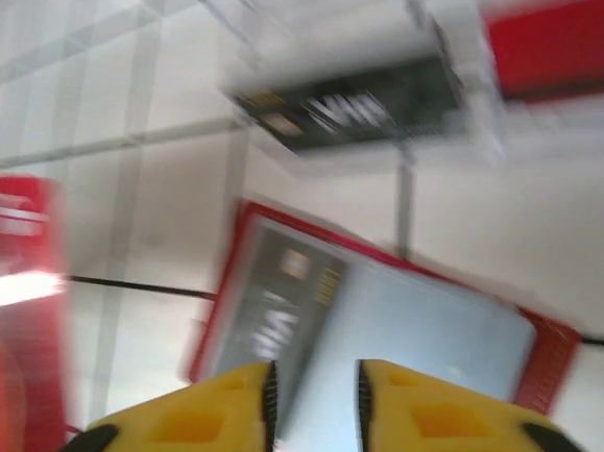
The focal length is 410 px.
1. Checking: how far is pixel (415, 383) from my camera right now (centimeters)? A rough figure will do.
8
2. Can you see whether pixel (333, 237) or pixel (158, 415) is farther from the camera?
pixel (333, 237)
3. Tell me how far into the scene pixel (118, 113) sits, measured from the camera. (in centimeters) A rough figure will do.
31
